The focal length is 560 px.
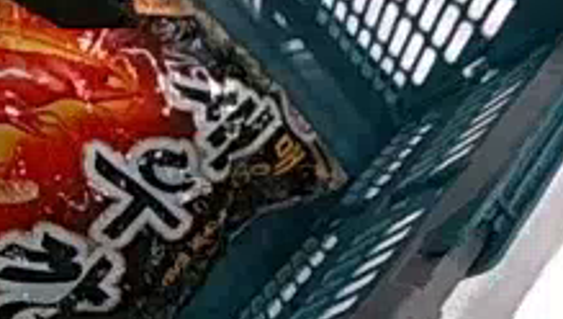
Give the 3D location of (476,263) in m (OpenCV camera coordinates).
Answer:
(0.047, 0.025, 0.130)

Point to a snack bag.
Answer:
(21, 145)

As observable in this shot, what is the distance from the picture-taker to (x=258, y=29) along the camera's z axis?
303 millimetres

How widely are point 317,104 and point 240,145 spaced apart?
0.315 feet

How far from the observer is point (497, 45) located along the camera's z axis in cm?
23.2

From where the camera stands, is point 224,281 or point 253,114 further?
point 224,281

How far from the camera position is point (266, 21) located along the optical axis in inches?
12.00

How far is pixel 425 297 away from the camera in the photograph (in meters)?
0.120

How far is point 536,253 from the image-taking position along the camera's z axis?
12.63 inches

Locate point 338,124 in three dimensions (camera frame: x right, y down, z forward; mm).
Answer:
(32, -19, 304)

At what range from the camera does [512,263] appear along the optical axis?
314 millimetres

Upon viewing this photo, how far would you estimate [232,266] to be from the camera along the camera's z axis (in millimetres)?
264

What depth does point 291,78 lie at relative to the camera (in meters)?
0.300

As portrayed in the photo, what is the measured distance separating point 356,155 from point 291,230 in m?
0.059

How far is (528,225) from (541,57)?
5.99 inches
